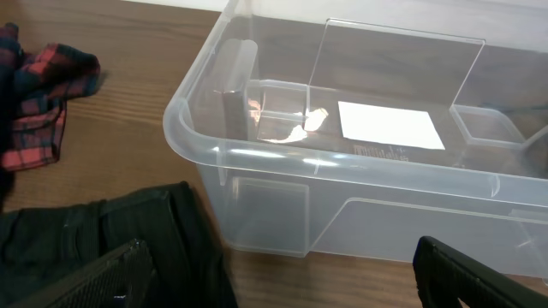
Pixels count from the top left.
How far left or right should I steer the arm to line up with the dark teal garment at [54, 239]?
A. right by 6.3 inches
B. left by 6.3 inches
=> B. left by 6.3 inches
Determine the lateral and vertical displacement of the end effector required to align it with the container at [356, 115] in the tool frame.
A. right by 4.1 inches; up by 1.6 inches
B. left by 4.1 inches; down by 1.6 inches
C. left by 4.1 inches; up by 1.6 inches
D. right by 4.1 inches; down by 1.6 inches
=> D. right by 4.1 inches; down by 1.6 inches
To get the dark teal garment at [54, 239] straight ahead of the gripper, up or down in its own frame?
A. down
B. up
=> A. down
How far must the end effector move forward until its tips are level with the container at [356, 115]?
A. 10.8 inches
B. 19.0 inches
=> A. 10.8 inches
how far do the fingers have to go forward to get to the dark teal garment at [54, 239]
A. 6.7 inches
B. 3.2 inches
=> B. 3.2 inches
